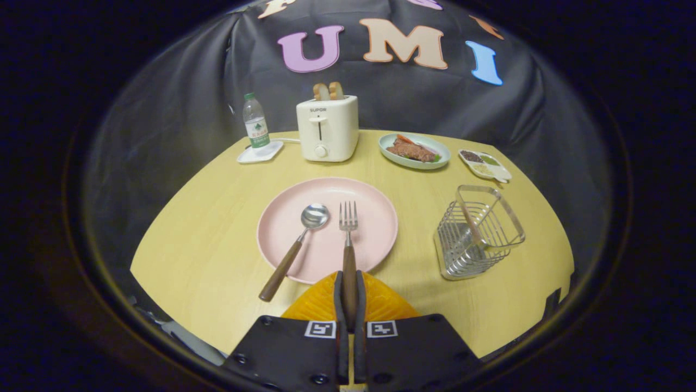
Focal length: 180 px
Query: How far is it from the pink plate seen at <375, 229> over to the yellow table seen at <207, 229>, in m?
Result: ~0.323 meters
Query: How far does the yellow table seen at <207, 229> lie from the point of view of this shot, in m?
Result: ~0.264 meters
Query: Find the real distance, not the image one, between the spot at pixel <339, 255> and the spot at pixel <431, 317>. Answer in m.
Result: ~0.178 meters
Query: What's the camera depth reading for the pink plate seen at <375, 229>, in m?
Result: ~0.262 meters
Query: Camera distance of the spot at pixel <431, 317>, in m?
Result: ~0.063 meters
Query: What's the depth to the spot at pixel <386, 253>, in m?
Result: ~0.205 meters
